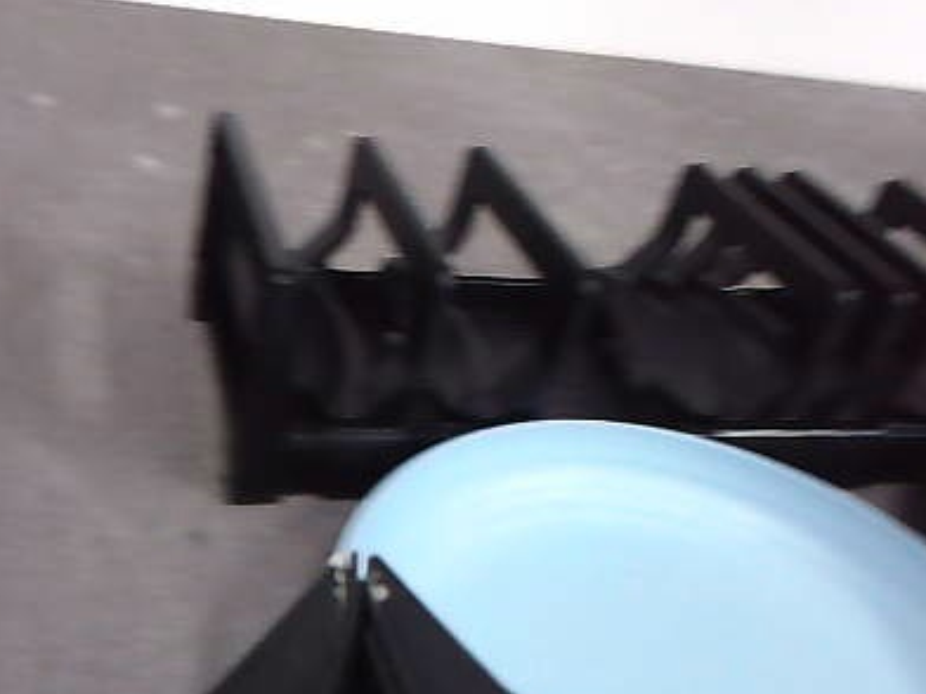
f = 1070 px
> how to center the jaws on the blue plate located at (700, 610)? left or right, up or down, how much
Right by 0.101 meters / down by 0.104 meters
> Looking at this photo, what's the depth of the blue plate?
0.318 meters
